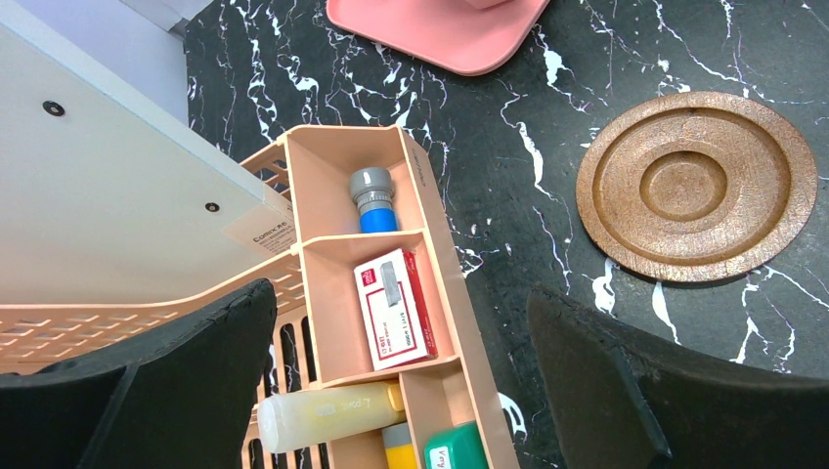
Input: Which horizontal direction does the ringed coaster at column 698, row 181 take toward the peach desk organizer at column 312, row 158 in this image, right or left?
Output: Left.
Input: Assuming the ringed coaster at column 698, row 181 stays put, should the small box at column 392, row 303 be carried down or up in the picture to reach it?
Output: Up.
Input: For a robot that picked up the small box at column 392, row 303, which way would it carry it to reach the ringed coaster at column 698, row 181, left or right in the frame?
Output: Right.
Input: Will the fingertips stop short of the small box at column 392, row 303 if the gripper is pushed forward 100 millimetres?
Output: No.
